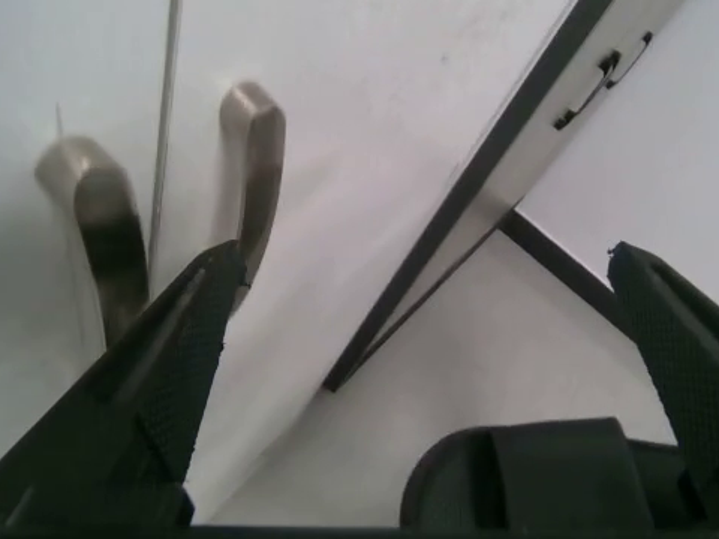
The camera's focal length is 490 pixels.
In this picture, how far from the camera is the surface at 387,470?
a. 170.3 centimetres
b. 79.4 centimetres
b
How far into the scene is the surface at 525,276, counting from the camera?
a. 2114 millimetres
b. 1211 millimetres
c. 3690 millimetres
b
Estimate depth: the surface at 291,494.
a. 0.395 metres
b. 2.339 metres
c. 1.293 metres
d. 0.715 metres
d
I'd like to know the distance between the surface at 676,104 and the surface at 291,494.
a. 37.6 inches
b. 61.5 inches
a
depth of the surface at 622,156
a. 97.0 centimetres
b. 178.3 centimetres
a
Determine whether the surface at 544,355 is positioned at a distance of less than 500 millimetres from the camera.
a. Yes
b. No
b
